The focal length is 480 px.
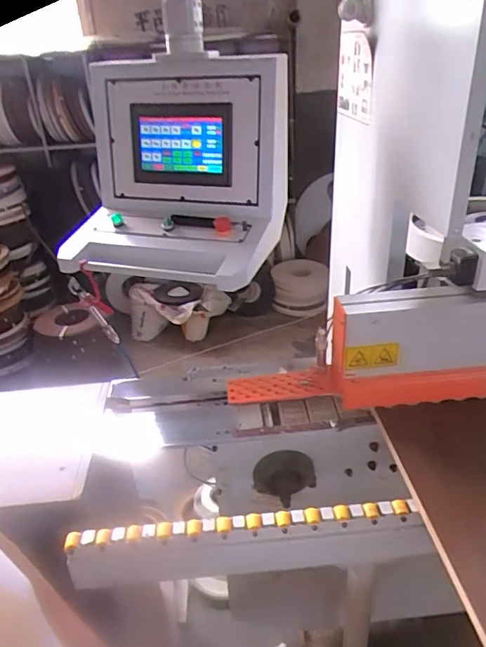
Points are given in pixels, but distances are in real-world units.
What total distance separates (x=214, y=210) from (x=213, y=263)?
0.187 metres

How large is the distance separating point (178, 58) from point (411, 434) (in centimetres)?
94.3

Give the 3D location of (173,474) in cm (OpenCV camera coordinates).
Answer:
(-27.8, 60.5, 194.0)

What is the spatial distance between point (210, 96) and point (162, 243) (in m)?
0.339

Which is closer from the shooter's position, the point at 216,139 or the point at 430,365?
the point at 430,365

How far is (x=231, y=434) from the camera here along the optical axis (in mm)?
985

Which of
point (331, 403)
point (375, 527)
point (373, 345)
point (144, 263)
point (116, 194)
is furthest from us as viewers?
point (116, 194)

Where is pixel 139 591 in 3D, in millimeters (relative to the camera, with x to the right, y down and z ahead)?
(-349, 903, 1628)

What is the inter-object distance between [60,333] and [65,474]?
5.647 feet

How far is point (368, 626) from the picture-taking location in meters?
1.337

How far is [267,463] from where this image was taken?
1004 mm

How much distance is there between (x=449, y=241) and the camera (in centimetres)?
92.5

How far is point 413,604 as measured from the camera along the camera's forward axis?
1280 mm

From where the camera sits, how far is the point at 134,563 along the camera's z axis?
79.2cm

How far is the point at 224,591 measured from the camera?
5.101 ft

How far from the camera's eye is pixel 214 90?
105.0 centimetres

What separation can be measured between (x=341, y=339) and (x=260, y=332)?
2005mm

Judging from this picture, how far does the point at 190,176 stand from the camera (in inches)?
45.84

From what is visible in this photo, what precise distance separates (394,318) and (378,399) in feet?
0.583

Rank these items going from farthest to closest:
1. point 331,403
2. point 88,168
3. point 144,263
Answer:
point 88,168, point 144,263, point 331,403

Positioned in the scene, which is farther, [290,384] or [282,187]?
[282,187]

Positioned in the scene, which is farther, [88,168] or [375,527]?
[88,168]

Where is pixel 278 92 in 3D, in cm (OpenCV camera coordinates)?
(7.4, -48.3, 100.8)
